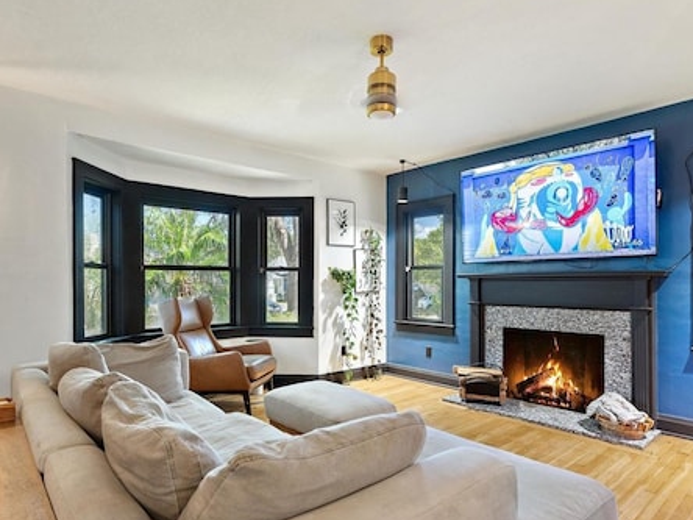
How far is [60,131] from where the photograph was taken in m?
3.12

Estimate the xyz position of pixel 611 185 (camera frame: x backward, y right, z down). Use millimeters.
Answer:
(-3506, 2094, -582)

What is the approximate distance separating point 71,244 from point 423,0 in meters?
2.85

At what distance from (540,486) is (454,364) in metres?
3.14

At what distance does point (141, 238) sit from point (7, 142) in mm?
1331

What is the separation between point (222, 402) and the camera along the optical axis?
390 cm

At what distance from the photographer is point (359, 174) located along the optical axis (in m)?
5.20

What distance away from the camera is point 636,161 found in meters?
3.39

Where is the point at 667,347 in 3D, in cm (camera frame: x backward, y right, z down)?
(-328, 243, 67)

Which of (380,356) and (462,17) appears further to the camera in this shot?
(380,356)

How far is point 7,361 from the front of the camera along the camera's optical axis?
2788mm

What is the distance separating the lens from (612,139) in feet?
11.5

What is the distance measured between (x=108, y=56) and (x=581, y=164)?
355cm

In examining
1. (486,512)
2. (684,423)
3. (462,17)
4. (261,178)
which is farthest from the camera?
(261,178)

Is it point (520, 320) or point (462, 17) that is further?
point (520, 320)

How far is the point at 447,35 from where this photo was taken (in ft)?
7.77

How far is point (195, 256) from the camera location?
14.7 ft

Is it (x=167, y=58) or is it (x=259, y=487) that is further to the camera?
(x=167, y=58)

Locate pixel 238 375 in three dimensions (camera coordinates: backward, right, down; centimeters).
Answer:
(-340, -88, 94)

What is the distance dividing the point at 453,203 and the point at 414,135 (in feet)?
3.45

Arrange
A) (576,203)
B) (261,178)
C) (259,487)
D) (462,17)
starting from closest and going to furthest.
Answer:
(259,487)
(462,17)
(576,203)
(261,178)

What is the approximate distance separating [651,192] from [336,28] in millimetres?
2624

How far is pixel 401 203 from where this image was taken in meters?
5.04
